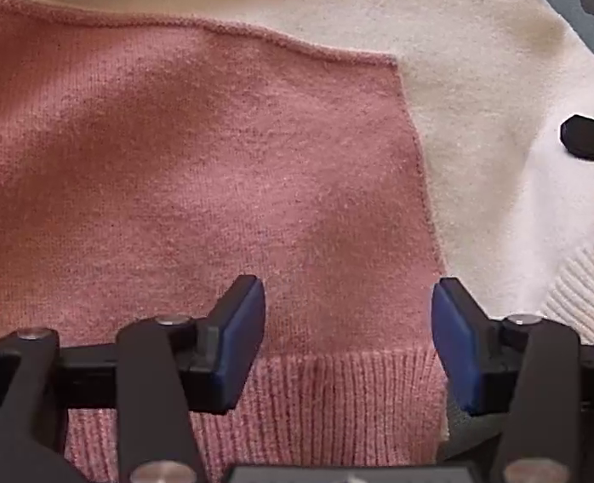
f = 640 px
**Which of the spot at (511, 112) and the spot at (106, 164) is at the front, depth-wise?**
spot at (106, 164)

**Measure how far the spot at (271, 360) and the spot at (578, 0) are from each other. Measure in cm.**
35.6

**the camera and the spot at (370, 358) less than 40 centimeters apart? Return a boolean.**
true

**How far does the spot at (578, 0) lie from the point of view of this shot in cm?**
39.2

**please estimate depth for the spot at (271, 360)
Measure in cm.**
18.3

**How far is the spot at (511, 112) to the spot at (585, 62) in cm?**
8.7

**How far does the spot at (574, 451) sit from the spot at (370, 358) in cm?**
13.1

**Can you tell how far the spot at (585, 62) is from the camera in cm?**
32.9

